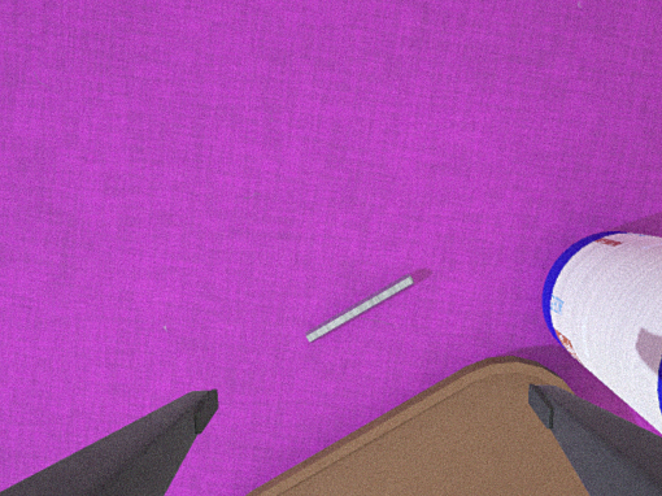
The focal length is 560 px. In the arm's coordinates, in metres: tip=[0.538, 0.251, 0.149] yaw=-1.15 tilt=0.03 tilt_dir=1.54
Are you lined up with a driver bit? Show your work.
Driver bit: pixel (360, 308)
Spot straight below the gripper: (377, 308)
Error right in the image ~ -0.007 m
Error up in the image ~ 0.001 m
Image right, in the arm's axes = (cos(yaw), sin(yaw)) = (cos(-1.15), sin(-1.15)) = (0.408, -0.913)
Image up, in the arm's axes = (-sin(yaw), cos(yaw)) = (0.913, 0.408)
Move = error right * image right + error up * image up = -0.007 * (0.408, -0.913) + 0.001 * (0.913, 0.408) = (-0.002, 0.007) m
Goal = tip + move = (0.538, 0.251) + (-0.002, 0.007) = (0.536, 0.258) m
Distance to move = sqrt((-0.002)**2 + 0.007**2) = 0.007 m
Lined up (within 0.02 m)? 0.007 < 0.02, so yes
